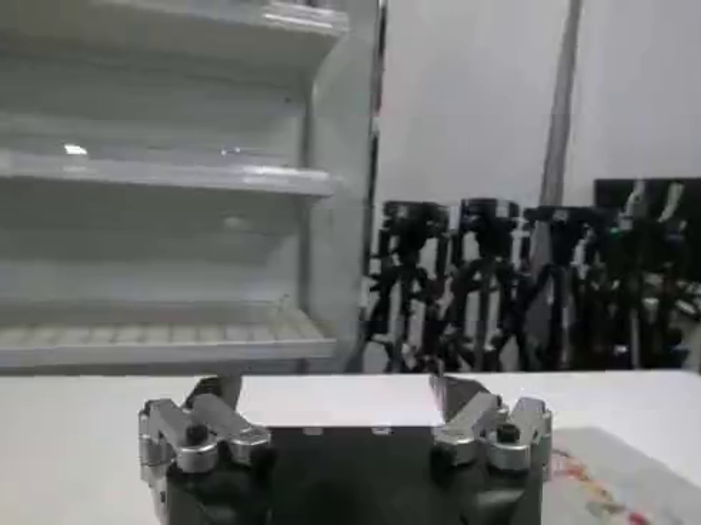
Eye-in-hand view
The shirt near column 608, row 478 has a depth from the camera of 0.45 metres.
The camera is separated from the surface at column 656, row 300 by 1.50 metres.
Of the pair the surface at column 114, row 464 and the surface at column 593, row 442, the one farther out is the surface at column 593, row 442.
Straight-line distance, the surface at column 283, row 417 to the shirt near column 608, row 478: 0.33 metres.
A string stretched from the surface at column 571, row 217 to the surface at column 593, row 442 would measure 1.05 metres.
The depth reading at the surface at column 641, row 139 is 2.13 metres.
